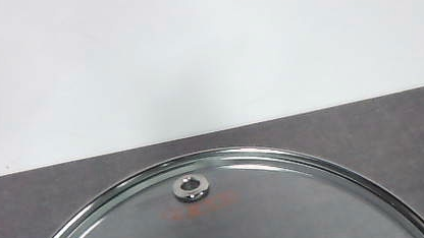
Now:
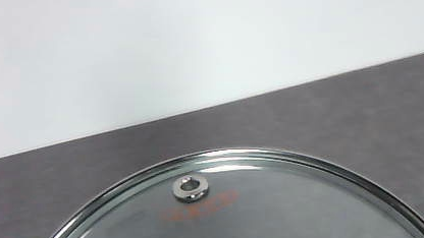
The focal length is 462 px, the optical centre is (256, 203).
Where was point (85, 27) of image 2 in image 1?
[178, 39]
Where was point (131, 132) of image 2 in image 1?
[210, 140]
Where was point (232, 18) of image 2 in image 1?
[316, 32]
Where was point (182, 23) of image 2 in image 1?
[268, 36]
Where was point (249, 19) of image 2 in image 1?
[332, 33]
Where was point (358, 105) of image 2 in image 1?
out of view
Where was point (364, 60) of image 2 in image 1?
out of view
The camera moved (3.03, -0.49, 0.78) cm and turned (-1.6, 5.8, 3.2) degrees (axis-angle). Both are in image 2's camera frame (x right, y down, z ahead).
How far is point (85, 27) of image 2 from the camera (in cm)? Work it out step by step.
In image 1: (178, 39)
Lens distortion: small
With the camera's turn undone = (178, 39) rotated by (1.6, -5.8, -3.2) degrees = (118, 26)
Parallax in x = 118 - 85 = 33 px
Pixels from centre = 118 - 256 = -138 px
Depth = (focal length * move right - pixels from centre * move ahead) / parallax = (462 * 3.03 - (-138) * 0.78) / 33 = (1399.86 - (-107.64)) / 33 = 1507.5 / 33 = 45.7 cm
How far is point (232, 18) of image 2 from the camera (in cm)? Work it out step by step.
In image 1: (316, 32)
Lens distortion: small
With the camera's turn undone = (316, 32) rotated by (1.6, -5.8, -3.2) degrees = (259, 17)
Parallax in x = 259 - 232 = 27 px
Pixels from centre = 259 - 256 = 3 px
Depth = (focal length * move right - pixels from centre * move ahead) / parallax = (462 * 3.03 - 3 * 0.78) / 27 = (1399.86 - 2.34) / 27 = 1397.52 / 27 = 51.8 cm
